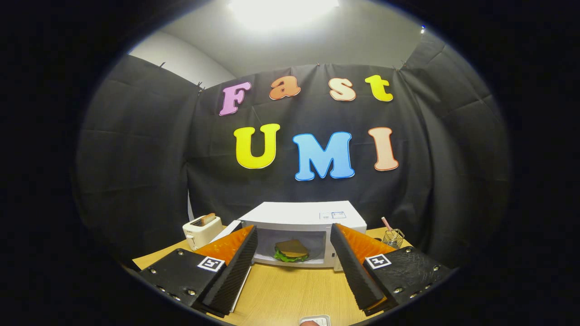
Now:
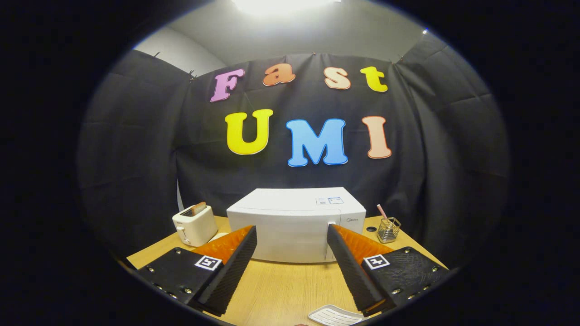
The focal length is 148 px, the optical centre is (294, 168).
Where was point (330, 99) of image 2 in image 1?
[335, 111]
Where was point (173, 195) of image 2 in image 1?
[184, 206]
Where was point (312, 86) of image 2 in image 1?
[318, 99]
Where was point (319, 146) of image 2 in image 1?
[326, 159]
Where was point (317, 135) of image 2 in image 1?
[323, 149]
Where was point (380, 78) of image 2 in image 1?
[385, 86]
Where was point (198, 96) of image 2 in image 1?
[207, 109]
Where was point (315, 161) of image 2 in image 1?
[322, 175]
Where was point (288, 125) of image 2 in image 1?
[295, 139]
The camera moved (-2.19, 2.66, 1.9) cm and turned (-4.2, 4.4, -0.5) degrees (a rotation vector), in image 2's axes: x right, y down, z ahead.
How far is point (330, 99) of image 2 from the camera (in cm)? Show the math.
Match in image 1: (335, 111)
Lens distortion: too large to triangulate
Depth ~ 80.0 cm
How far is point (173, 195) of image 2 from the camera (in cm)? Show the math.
Match in image 1: (184, 206)
Lens distortion: too large to triangulate
Depth ~ 81.0 cm
